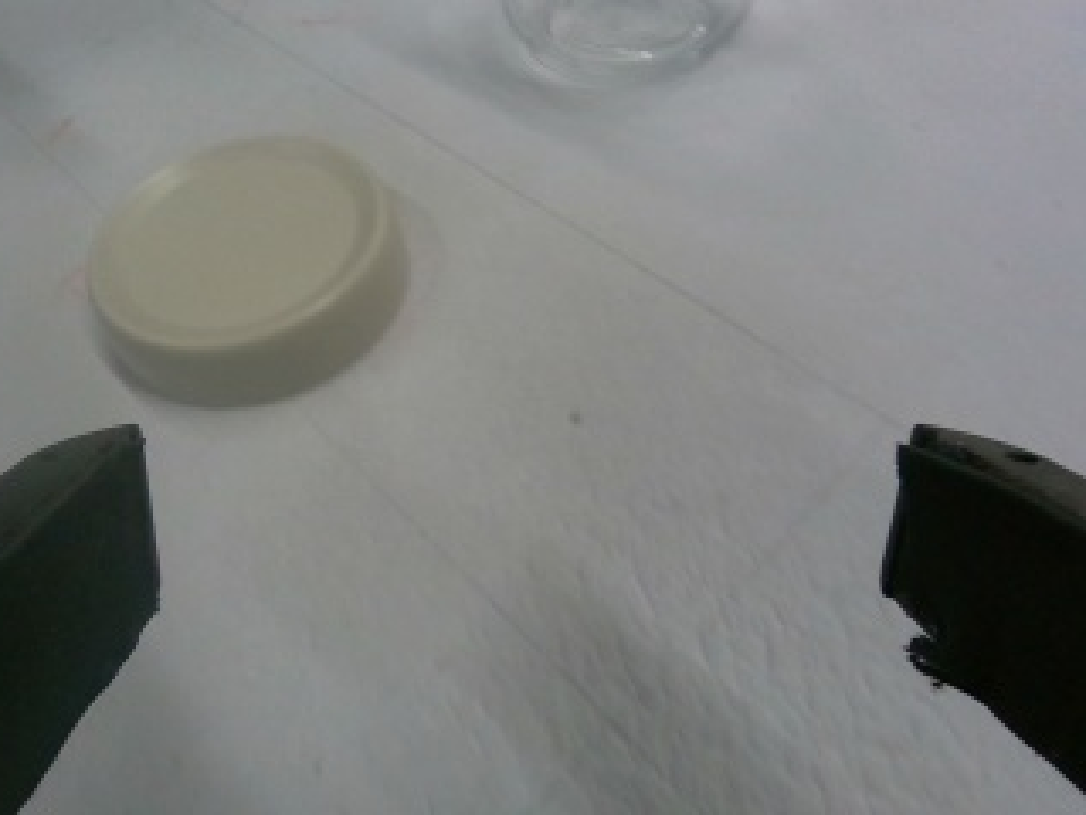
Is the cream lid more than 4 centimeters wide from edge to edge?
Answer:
Yes
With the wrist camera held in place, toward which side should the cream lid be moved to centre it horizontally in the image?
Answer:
Right
